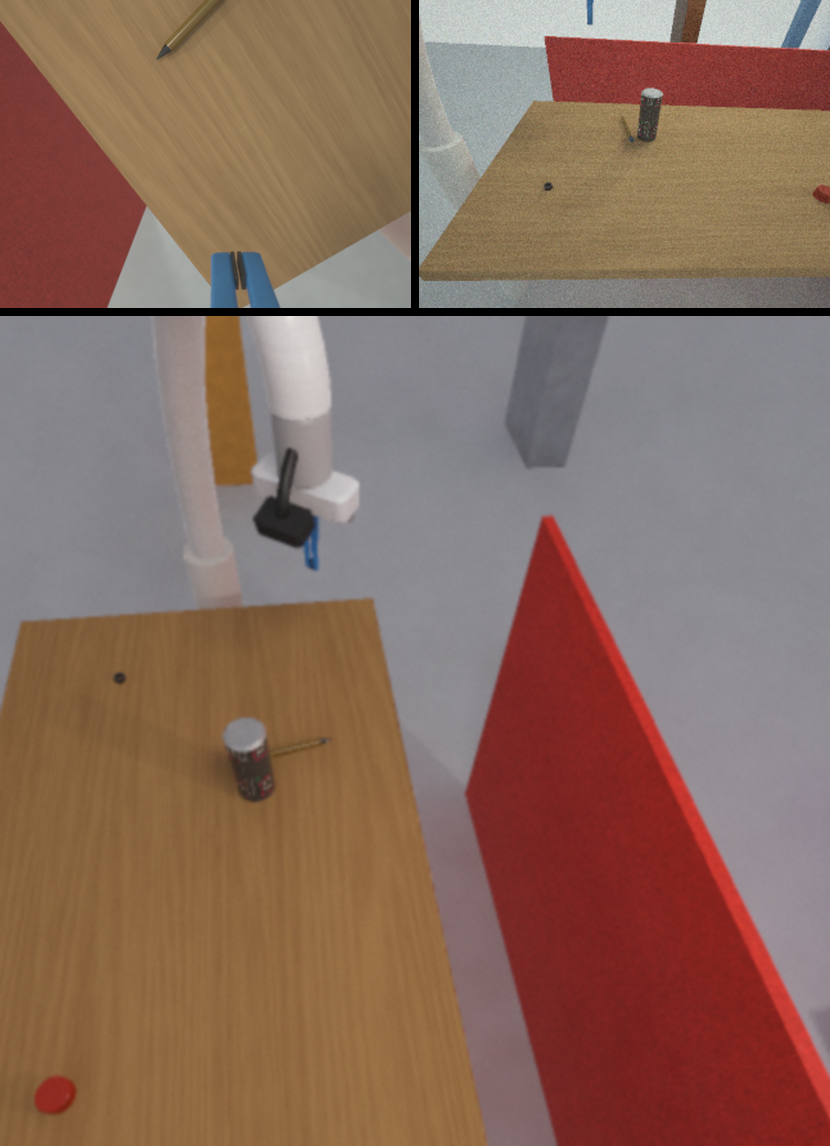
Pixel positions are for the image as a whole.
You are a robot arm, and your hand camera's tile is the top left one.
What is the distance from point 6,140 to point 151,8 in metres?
0.542

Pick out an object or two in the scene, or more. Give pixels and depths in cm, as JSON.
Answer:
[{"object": "marker", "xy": [188, 26], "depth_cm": 32.7}]

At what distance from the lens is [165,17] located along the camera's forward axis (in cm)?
33.5

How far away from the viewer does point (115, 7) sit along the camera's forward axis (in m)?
0.332

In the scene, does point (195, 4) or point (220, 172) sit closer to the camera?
point (195, 4)

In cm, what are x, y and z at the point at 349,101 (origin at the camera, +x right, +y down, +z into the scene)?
(15.5, -5.6, 35.9)

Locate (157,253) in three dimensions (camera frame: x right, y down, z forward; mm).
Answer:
(-186, 381, 1284)

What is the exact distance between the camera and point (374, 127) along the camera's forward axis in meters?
0.367

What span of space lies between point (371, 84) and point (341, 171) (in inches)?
3.91

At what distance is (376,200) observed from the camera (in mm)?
389

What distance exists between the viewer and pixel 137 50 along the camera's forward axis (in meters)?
0.343

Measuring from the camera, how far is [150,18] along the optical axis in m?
0.335

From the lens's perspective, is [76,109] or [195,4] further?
[76,109]

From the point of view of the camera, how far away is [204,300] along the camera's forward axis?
1.342 m

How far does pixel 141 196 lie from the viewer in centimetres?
38.5

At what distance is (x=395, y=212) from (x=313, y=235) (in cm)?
9.9

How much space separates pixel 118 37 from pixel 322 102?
22.5cm
